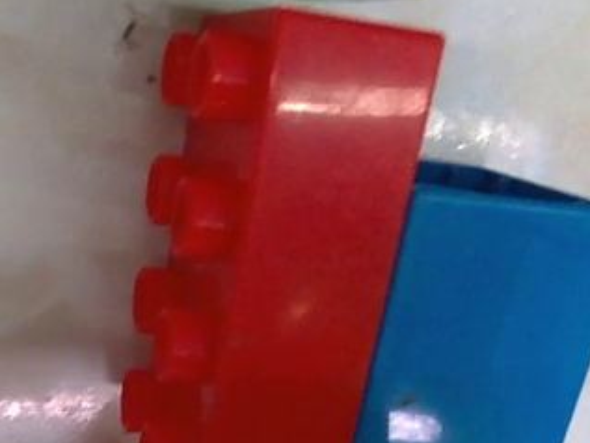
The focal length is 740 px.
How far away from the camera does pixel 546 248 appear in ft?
0.307

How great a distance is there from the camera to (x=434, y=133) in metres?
0.121

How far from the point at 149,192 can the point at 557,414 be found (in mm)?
62

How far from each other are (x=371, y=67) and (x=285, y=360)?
0.110 feet

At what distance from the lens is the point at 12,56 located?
9.5cm

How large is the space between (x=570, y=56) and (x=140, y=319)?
0.261 feet

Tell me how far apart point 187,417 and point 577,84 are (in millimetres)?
83

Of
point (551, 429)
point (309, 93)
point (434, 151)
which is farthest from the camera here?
point (434, 151)

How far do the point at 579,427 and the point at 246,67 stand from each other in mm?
108

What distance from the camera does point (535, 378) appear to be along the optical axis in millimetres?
99

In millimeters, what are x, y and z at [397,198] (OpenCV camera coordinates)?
(11, -2, 85)

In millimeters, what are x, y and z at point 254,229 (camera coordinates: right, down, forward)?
(-5, 1, 80)

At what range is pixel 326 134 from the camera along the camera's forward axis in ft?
0.264

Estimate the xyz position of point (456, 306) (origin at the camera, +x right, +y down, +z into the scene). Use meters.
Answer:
(0.019, 0.010, 0.091)

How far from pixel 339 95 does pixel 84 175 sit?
0.136ft

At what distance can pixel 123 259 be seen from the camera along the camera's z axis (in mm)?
108

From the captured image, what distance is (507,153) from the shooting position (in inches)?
5.01

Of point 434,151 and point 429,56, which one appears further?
point 434,151

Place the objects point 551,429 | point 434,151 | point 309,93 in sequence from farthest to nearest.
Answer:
point 434,151 → point 551,429 → point 309,93

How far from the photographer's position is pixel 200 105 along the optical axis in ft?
0.263

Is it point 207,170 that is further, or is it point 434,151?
point 434,151

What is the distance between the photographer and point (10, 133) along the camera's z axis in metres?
0.097

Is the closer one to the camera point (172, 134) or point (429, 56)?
point (429, 56)
